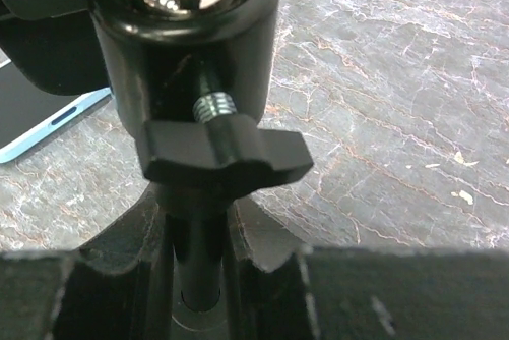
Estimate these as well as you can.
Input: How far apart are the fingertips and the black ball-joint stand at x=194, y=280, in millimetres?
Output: 39
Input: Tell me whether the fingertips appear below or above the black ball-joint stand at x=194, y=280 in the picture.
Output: above
